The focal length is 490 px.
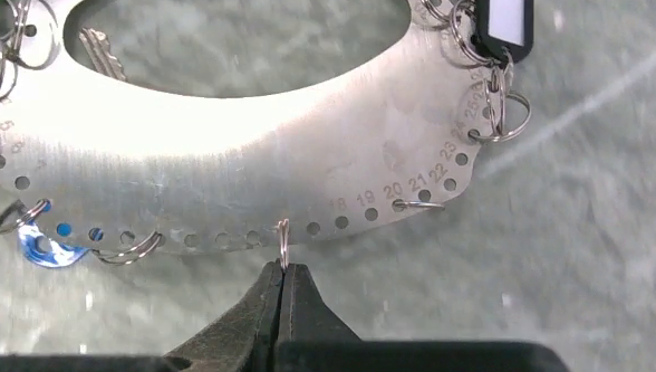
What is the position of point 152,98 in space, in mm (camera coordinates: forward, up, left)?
(161, 29, 59)

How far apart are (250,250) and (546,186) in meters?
0.12

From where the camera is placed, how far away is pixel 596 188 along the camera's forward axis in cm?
19.3

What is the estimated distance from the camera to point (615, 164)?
19.4 centimetres

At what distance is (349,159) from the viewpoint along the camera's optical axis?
0.553 ft

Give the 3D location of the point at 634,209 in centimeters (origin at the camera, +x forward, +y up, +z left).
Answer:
(19.6, -1.0, -12.1)

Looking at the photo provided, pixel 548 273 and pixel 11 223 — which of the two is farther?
pixel 548 273

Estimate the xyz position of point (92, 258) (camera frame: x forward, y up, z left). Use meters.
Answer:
(0.162, -0.025, 0.081)

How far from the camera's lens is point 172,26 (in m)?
0.17

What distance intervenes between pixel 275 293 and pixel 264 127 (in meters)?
0.07

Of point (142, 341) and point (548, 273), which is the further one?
point (548, 273)

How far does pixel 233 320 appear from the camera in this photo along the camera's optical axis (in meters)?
0.09

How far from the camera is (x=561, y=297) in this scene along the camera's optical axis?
0.629ft

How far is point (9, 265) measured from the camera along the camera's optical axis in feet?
0.52

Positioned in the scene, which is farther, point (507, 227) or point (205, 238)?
point (507, 227)

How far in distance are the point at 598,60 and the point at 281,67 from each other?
0.12 m

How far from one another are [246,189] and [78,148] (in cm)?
5.7

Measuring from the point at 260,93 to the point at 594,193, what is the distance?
13.4cm

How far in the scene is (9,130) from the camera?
0.503 feet

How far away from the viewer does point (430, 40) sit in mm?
175

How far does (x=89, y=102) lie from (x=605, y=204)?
195mm
